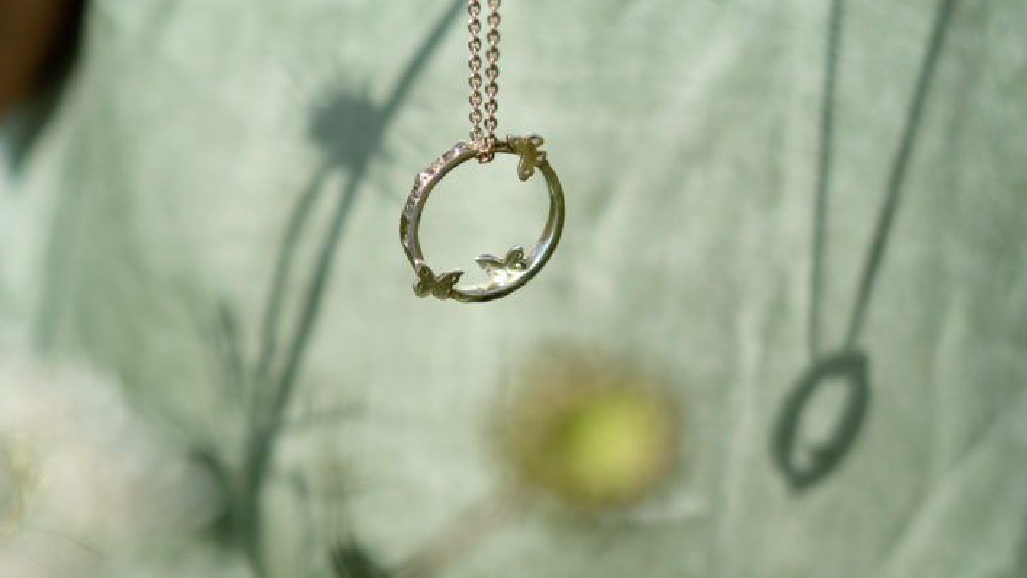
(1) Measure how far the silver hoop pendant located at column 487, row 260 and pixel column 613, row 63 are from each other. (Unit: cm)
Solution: 5.0 centimeters
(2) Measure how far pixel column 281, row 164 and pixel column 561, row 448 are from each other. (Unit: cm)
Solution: 5.8 centimeters
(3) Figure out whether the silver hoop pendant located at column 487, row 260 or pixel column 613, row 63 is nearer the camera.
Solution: the silver hoop pendant located at column 487, row 260
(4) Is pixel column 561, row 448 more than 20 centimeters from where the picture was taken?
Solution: yes
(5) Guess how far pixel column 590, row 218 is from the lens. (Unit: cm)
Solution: 23.4 centimeters
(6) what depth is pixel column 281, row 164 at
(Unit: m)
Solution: 0.243 meters
